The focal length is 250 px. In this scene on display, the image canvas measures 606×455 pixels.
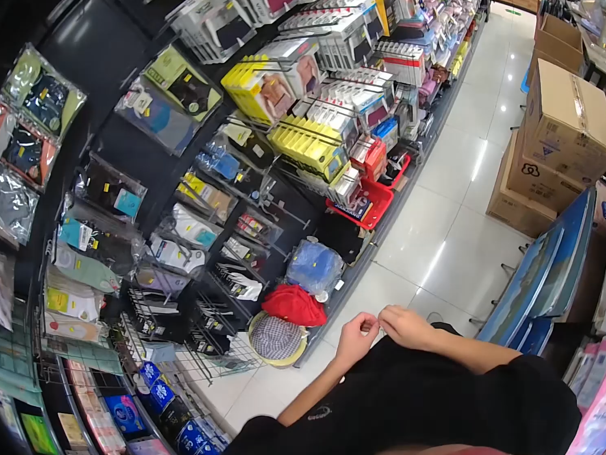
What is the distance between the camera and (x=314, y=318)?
1.336m

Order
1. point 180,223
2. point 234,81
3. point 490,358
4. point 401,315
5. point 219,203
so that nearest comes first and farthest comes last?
point 490,358
point 401,315
point 234,81
point 180,223
point 219,203

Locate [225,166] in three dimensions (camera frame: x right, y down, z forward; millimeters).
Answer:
(-242, -184, 731)

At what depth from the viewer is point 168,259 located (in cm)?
77.6

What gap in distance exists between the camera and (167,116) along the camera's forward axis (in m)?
0.557

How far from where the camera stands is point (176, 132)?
600 mm

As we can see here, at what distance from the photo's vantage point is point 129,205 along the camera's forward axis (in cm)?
56.8

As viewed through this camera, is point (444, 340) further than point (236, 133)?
No

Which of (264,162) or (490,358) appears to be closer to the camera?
(490,358)

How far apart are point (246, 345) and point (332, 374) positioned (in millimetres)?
1053

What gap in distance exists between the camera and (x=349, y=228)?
145.5cm

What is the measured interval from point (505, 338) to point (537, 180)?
0.713m

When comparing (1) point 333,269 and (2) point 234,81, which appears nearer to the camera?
(2) point 234,81

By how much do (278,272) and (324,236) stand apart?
343 millimetres

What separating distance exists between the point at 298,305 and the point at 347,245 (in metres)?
0.433

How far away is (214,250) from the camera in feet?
3.199

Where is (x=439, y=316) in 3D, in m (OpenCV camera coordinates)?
(0.746, 0.512, 1.189)

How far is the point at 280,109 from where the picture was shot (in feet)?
2.480

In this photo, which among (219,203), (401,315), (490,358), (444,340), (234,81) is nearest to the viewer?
(490,358)

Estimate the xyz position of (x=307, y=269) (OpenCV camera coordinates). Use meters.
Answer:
(0.022, 0.227, 1.343)

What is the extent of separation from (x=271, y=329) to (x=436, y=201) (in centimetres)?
198.9

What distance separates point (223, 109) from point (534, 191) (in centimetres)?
142.8

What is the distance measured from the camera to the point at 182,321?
0.888m
